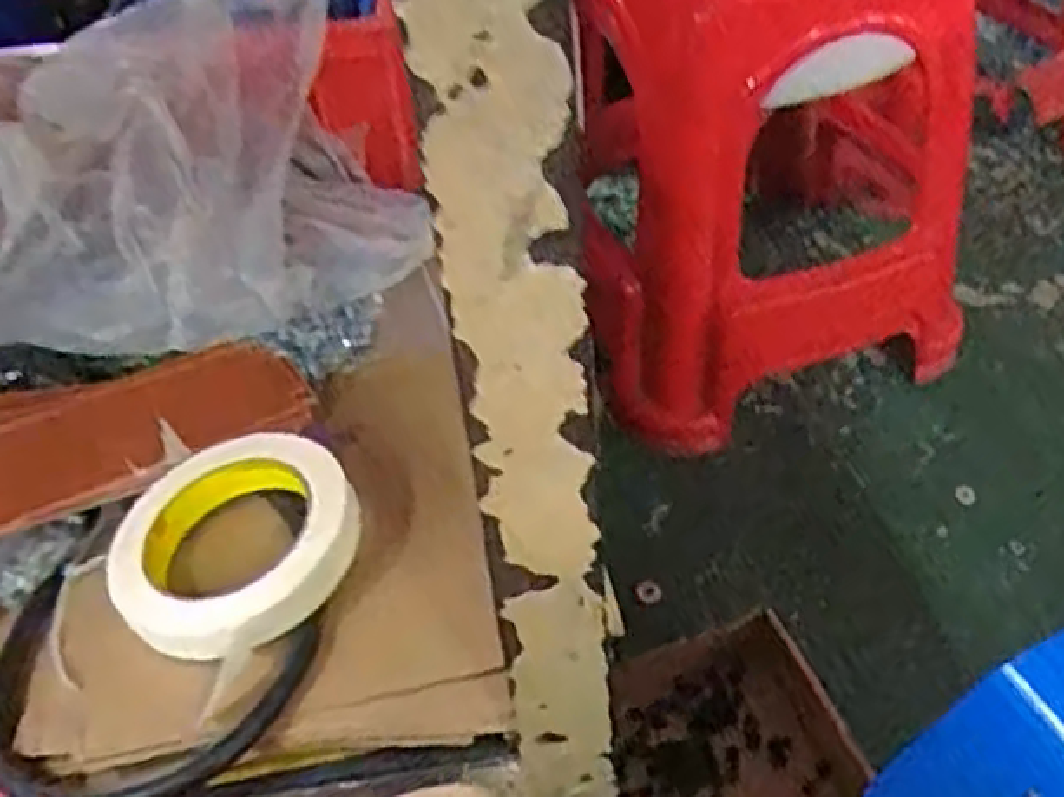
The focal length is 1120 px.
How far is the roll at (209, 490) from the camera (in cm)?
51.6
